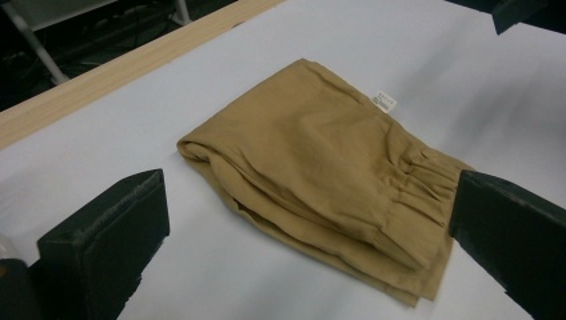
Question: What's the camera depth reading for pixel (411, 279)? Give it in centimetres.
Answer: 19.6

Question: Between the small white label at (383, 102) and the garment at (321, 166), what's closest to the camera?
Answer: garment

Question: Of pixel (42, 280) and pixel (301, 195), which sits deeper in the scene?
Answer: pixel (301, 195)

